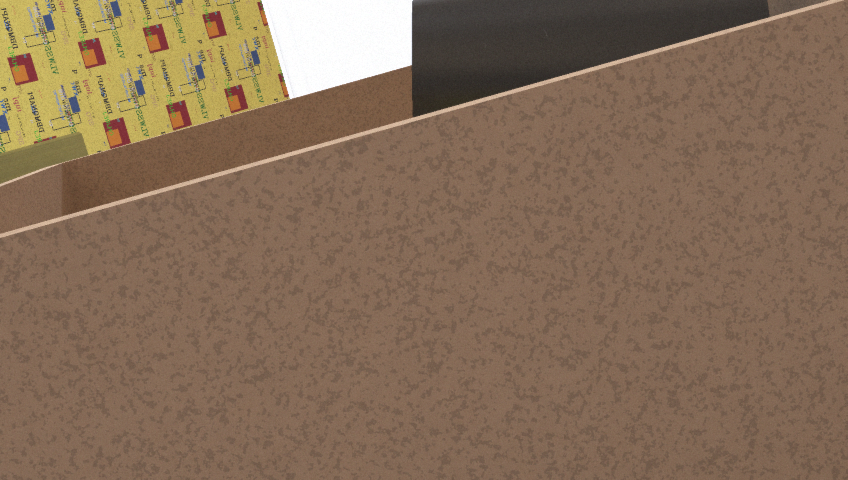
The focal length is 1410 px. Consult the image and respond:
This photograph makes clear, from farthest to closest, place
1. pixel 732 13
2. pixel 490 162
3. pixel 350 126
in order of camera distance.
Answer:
pixel 350 126 → pixel 732 13 → pixel 490 162

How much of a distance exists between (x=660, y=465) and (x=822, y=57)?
5.2 cm

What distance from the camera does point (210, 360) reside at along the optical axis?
164 millimetres

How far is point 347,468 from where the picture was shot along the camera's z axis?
0.548 feet

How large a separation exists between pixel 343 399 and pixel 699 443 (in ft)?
0.142

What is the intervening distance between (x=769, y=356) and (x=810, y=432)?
0.43 inches

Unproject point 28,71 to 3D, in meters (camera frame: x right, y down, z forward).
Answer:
(-1.103, -0.470, 3.924)

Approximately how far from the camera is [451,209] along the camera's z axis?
16.4cm

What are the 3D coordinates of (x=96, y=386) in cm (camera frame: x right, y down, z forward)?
(-3.8, 1.7, 16.4)

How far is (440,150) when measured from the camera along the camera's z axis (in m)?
0.163

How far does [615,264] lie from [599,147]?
0.014m

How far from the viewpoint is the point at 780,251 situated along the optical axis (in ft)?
0.550

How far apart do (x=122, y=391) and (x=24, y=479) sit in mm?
15

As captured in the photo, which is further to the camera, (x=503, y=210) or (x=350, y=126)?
(x=350, y=126)

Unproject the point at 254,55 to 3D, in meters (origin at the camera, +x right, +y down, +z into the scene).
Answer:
(-0.547, -0.596, 4.543)

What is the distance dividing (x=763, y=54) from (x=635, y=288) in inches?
1.23

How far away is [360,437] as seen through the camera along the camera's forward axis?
16.7 centimetres

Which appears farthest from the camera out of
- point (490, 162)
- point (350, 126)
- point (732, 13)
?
point (350, 126)

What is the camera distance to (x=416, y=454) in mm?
167

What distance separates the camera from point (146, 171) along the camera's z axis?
0.529 metres

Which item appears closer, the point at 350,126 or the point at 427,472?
the point at 427,472

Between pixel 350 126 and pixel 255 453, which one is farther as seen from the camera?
pixel 350 126

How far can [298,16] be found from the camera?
7.356 feet
